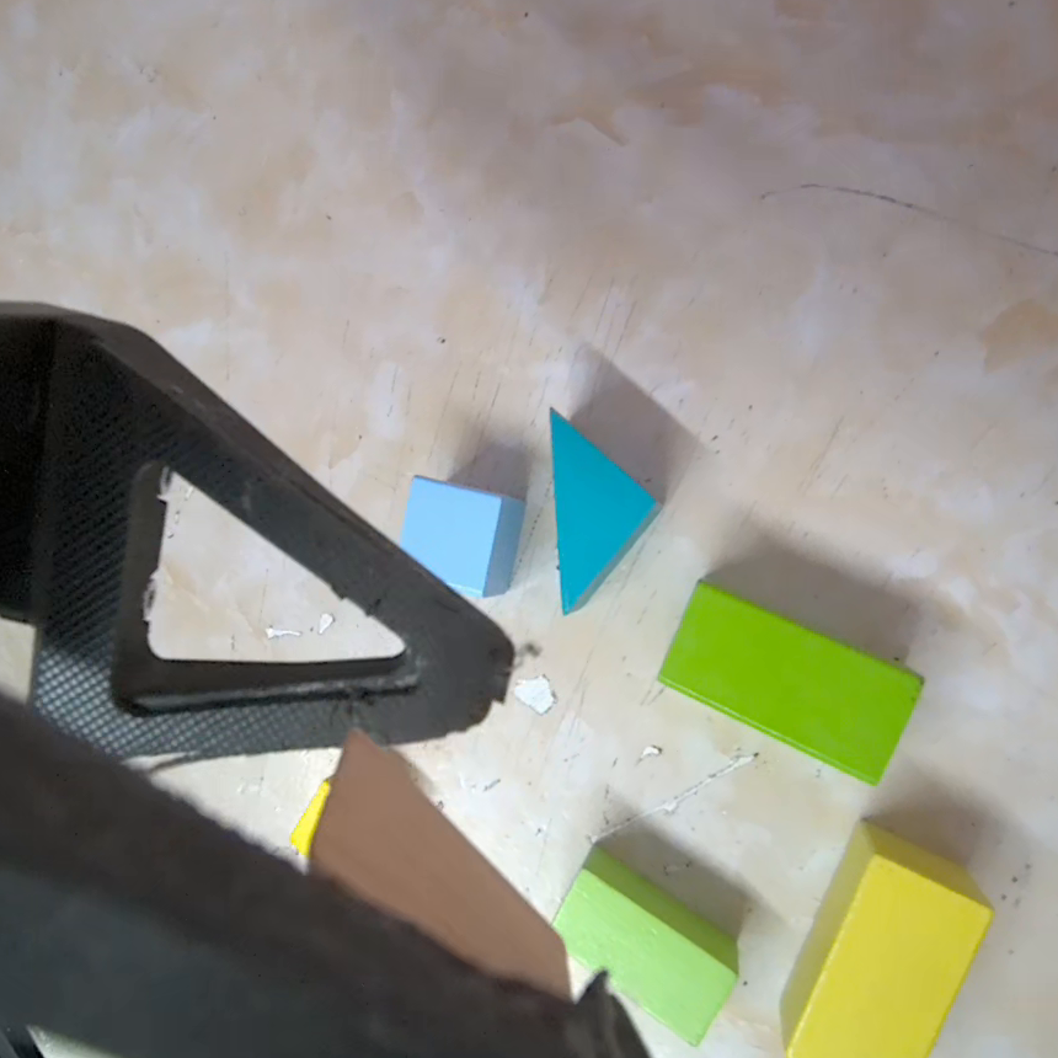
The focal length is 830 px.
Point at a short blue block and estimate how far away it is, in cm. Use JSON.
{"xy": [461, 529], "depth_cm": 25.1}
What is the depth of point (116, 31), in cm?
32.9
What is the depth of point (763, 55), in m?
0.25
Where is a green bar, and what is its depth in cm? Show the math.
Location: (815, 693)
Edges: (766, 733), (812, 631)
Span in the image = sqrt((812 - 766)^2 + (733 - 631)^2) = 112 px
True span: about 2.8 cm
Depth = focal length * true span / span in the image = 830 * 2.8 / 112 = 20.8 cm
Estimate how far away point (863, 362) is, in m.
0.24
